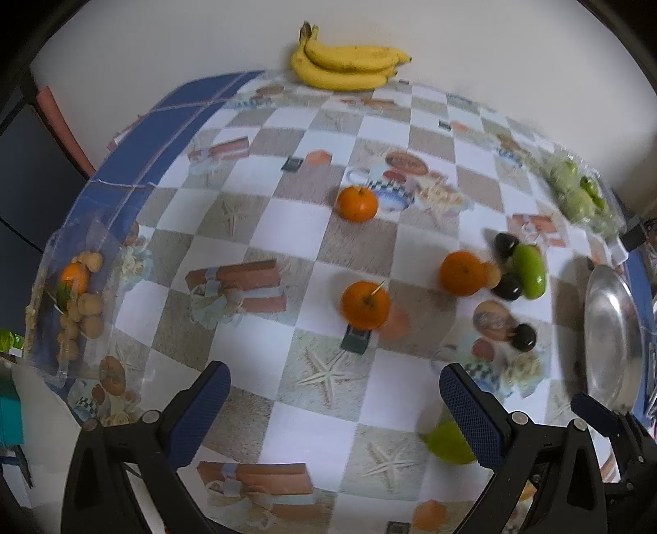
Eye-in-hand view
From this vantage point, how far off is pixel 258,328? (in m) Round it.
About 0.20 m
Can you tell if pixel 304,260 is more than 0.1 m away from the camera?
Yes
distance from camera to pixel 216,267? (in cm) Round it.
About 22 cm
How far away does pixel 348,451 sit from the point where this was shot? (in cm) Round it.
About 17 cm
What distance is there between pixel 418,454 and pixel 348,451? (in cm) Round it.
About 6 cm
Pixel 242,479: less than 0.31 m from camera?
Yes
